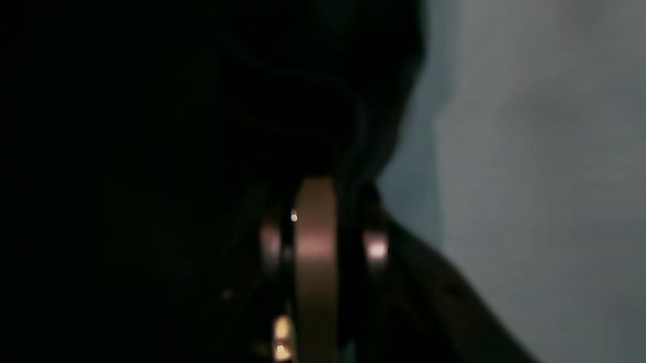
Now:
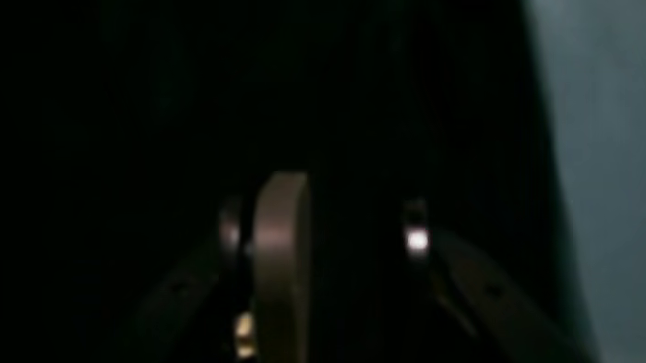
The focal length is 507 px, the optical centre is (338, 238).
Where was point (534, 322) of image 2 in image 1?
on the gripper
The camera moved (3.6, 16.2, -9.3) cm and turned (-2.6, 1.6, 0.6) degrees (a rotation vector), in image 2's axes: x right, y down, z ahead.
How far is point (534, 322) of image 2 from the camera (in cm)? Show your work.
In image 1: it moves with the camera, so can't triangulate
Depth by eye ≈ 7.3 cm
